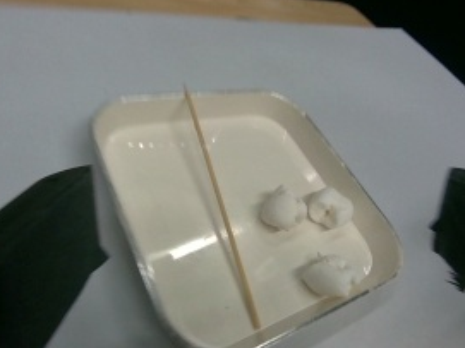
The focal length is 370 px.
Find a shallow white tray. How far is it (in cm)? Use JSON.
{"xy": [270, 150], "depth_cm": 25.7}
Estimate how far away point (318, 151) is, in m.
0.257
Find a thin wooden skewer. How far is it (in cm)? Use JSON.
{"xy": [187, 96], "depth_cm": 23.6}
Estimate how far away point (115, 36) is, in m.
0.280
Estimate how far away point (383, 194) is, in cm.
27.2
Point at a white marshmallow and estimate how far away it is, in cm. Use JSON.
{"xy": [328, 204], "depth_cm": 22.1}
